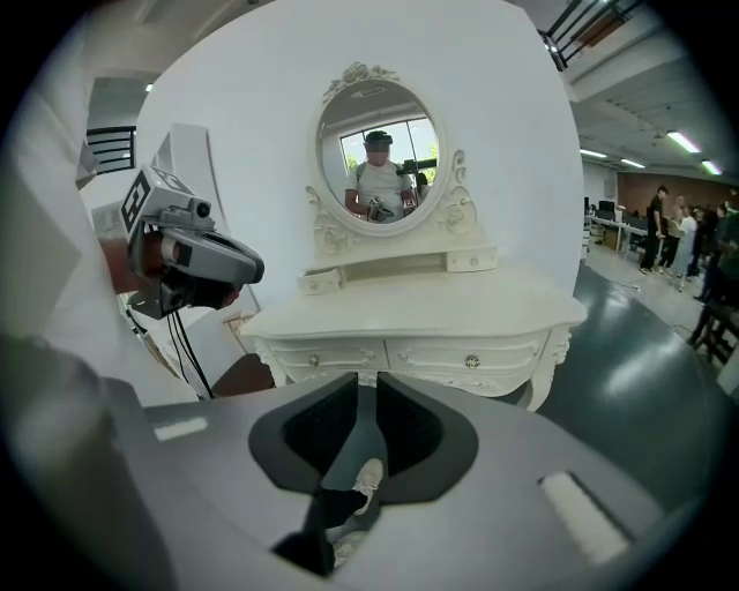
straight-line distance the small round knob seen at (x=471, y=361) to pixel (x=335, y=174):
81.9 cm.
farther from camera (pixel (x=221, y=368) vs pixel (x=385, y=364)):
Pixel (x=221, y=368).
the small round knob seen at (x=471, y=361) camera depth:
34.9 cm.
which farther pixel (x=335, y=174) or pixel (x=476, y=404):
Pixel (x=335, y=174).
